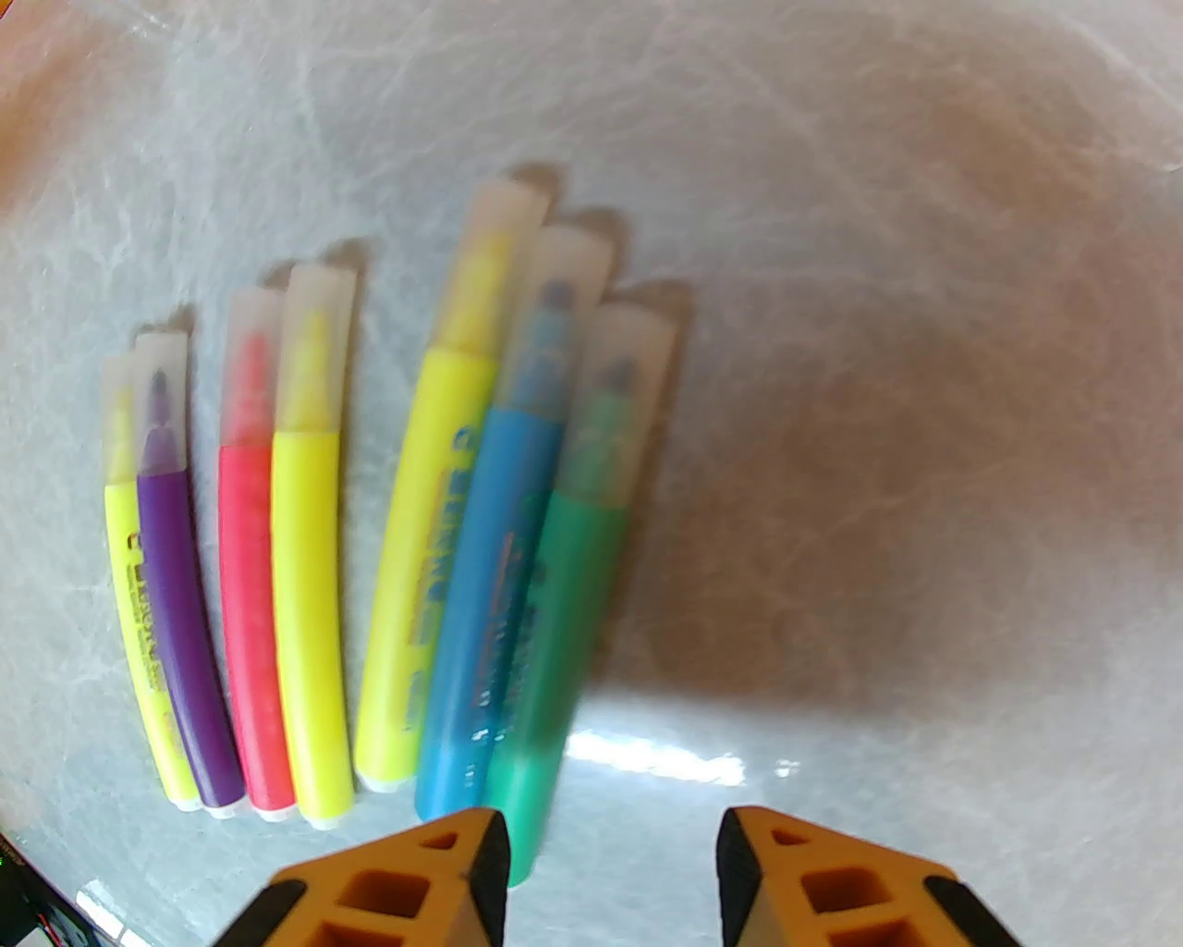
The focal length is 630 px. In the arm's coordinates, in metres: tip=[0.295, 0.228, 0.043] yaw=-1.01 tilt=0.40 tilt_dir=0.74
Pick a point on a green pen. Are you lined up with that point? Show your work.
Green pen: pixel (554, 629)
Spot straight below the gripper: (621, 722)
Error right in the image ≈ -0.012 m
Error up in the image ≈ 0.025 m
Image right, in the arm's axes = (cos(yaw), sin(yaw)) = (cos(-1.01), sin(-1.01)) = (0.532, -0.847)
Image up, in the arm's axes = (-sin(yaw), cos(yaw)) = (0.847, 0.532)
Move = error right × image right + error up × image up = -0.012 × (0.532, -0.847) + 0.025 × (0.847, 0.532) = (0.015, 0.023) m
New position = tip + move = (0.295, 0.228) + (0.015, 0.023) = (0.310, 0.251) m
Distance to move = √(0.015² + 0.023²) = 0.027 m
Lined up (within 0.02 m)? 0.027 ≥ 0.02, so no
